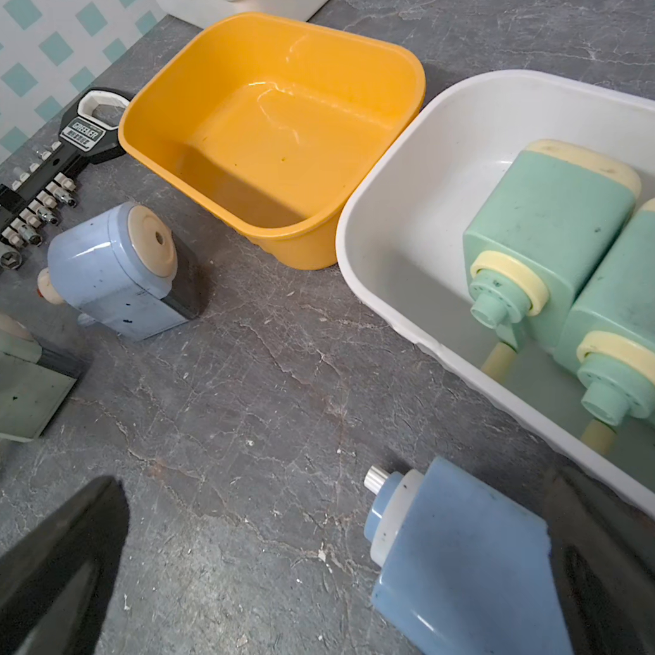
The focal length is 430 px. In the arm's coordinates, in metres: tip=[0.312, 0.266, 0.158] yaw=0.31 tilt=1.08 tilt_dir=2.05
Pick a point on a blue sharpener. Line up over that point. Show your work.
Blue sharpener: pixel (461, 562)
Going straight down, the gripper lands at: (390, 533)
Gap right in the picture ≈ 0.024 m
Gap up in the picture ≈ -0.009 m
Picture right, in the arm's axes = (cos(yaw), sin(yaw)) = (cos(0.31), sin(0.31)) = (0.952, 0.305)
Picture up, in the arm's axes = (-sin(yaw), cos(yaw)) = (-0.305, 0.952)
Move = gap right × picture right + gap up × picture up = 0.024 × (0.952, 0.305) + (-0.009) × (-0.305, 0.952) = (0.026, -0.001) m
Target = tip + move = (0.312, 0.266) + (0.026, -0.001) = (0.338, 0.265) m
Distance to move = √(0.026² + (-0.001)²) = 0.026 m
Already lined up (within 0.02 m)? 0.026 ≥ 0.02, so no
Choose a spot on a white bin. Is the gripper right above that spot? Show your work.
White bin: pixel (388, 268)
Going straight down, the gripper lands at: (390, 533)
Gap right in the picture ≈ -0.003 m
Gap up in the picture ≈ 0.150 m
Picture right, in the arm's axes = (cos(yaw), sin(yaw)) = (cos(0.31), sin(0.31)) = (0.952, 0.305)
Picture up, in the arm's axes = (-sin(yaw), cos(yaw)) = (-0.305, 0.952)
Move = gap right × picture right + gap up × picture up = -0.003 × (0.952, 0.305) + 0.150 × (-0.305, 0.952) = (-0.049, 0.142) m
Target = tip + move = (0.312, 0.266) + (-0.049, 0.142) = (0.263, 0.408) m
Distance to move = √((-0.049)² + 0.142²) = 0.150 m
Lined up (within 0.02 m)? 0.150 ≥ 0.02, so no
